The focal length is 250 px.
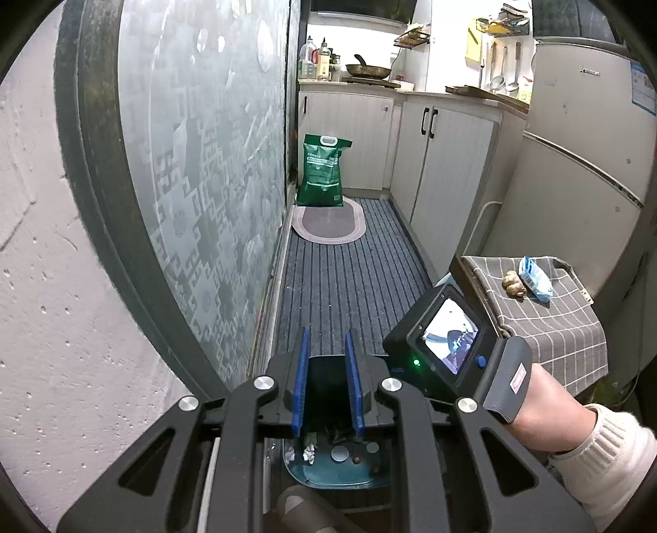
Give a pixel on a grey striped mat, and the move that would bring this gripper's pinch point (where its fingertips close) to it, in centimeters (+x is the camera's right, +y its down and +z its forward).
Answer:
(349, 279), offset (9.2, -0.4, 85.1)

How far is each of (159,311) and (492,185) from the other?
80.9 centimetres

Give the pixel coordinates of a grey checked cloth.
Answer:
[554, 323]

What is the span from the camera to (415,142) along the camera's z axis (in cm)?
107.5

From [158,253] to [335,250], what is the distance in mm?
960

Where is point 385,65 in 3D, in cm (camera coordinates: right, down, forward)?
(43.5, -151.2, 134.7)

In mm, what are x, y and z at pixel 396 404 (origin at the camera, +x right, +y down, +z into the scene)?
(22, 42, 69)

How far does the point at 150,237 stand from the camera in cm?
17.2

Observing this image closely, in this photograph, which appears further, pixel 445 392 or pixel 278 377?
pixel 445 392

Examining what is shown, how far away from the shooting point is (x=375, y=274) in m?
1.015

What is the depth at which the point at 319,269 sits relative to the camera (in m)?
1.016

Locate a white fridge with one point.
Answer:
[582,156]

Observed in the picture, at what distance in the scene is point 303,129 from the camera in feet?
4.180

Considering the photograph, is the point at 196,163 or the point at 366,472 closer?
the point at 196,163

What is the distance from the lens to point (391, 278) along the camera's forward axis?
3.280 feet

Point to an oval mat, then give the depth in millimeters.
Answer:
(328,226), 1279 millimeters

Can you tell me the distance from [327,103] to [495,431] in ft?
4.926

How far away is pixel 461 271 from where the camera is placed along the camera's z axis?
0.328 m

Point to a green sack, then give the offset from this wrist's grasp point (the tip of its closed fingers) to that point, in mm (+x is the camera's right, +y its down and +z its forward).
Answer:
[322,170], offset (-17, -606, 1213)

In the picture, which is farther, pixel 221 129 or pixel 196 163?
pixel 221 129

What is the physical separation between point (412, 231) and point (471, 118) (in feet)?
2.168

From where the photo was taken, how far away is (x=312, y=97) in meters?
1.159

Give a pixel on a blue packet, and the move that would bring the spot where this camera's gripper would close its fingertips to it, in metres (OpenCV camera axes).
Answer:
(534,279), offset (0.326, -0.023, 0.164)
